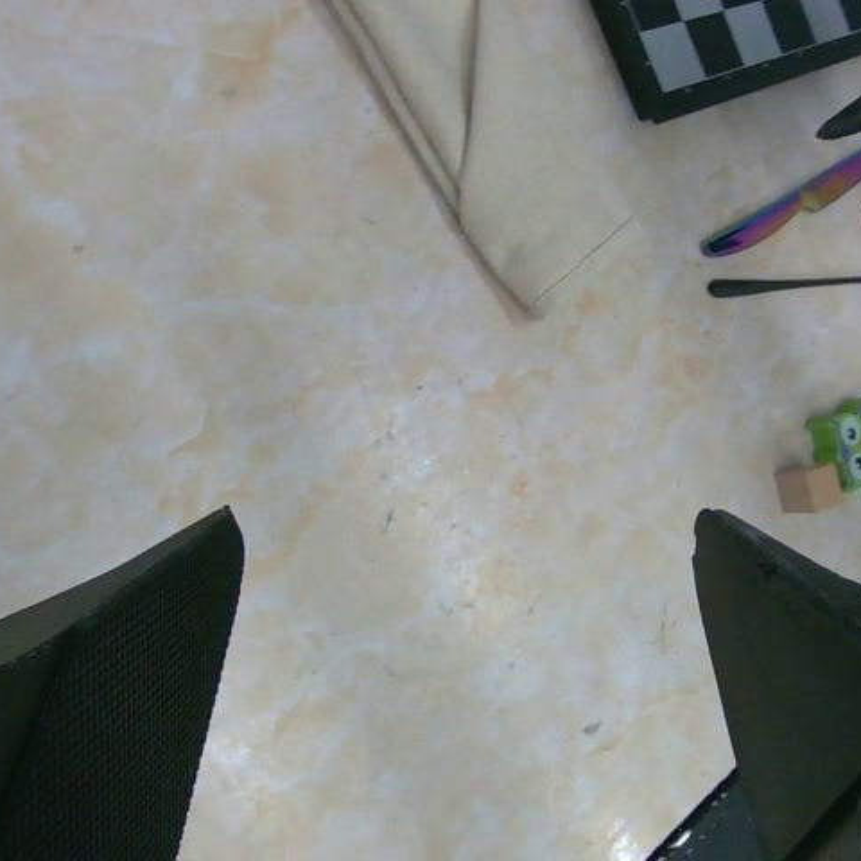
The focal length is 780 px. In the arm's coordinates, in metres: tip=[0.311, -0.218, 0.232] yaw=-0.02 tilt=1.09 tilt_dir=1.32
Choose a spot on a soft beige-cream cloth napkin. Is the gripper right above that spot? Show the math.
Soft beige-cream cloth napkin: at (469, 88)
Where the gripper would land: (265, 550)
Offset right in the picture ≈ 0.084 m
Offset up in the picture ≈ 0.232 m
Picture right, in the arm's axes = (cos(yaw), sin(yaw)) = (cos(-0.02), sin(-0.02)) = (1.000, -0.020)
Picture up, in the arm's axes = (-sin(yaw), cos(yaw)) = (0.020, 1.000)
Move = offset right × picture right + offset up × picture up = 0.084 × (1.000, -0.020) + 0.232 × (0.020, 1.000) = (0.089, 0.230) m
New position = tip + move = (0.311, -0.218) + (0.089, 0.230) = (0.400, 0.012) m
Length of the move = √(0.089² + 0.230²) = 0.247 m
Lined up (within 0.02 m)? 0.247 ≥ 0.02, so no
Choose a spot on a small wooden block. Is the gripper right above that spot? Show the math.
Small wooden block: at (806, 483)
Where the gripper would land: (265, 550)
Offset right in the picture ≈ 0.306 m
Offset up in the picture ≈ 0.043 m
Picture right, in the arm's axes = (cos(yaw), sin(yaw)) = (cos(-0.02), sin(-0.02)) = (1.000, -0.020)
Picture up, in the arm's axes = (-sin(yaw), cos(yaw)) = (0.020, 1.000)
Move = offset right × picture right + offset up × picture up = 0.306 × (1.000, -0.020) + 0.043 × (0.020, 1.000) = (0.307, 0.037) m
New position = tip + move = (0.311, -0.218) + (0.307, 0.037) = (0.618, -0.181) m
Length of the move = √(0.307² + 0.037²) = 0.309 m
Lined up (within 0.02 m)? 0.309 ≥ 0.02, so no
